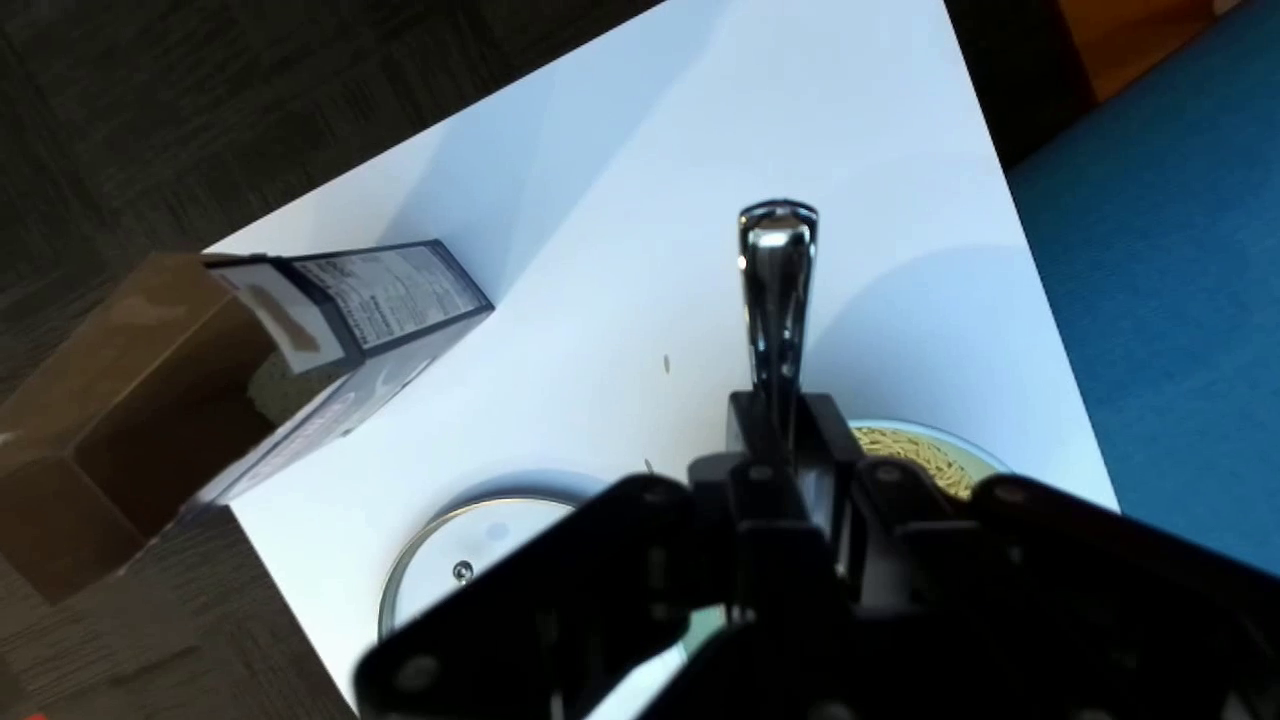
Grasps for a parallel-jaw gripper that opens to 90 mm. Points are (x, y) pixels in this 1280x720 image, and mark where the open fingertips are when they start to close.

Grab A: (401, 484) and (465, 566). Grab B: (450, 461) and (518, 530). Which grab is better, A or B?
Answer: A

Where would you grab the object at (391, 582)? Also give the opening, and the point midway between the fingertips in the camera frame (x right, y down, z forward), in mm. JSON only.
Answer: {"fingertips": [[421, 500], [455, 543]], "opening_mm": 28, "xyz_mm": [-105, 81, 373]}

